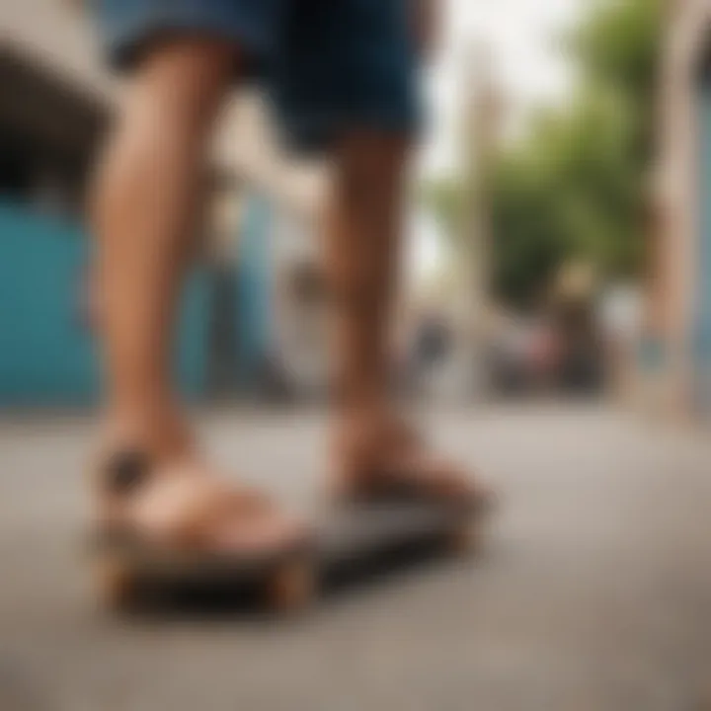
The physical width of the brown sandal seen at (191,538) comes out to 0.4 feet.
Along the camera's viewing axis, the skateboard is 6.8 feet out.
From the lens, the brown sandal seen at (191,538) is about 6.5 feet away.
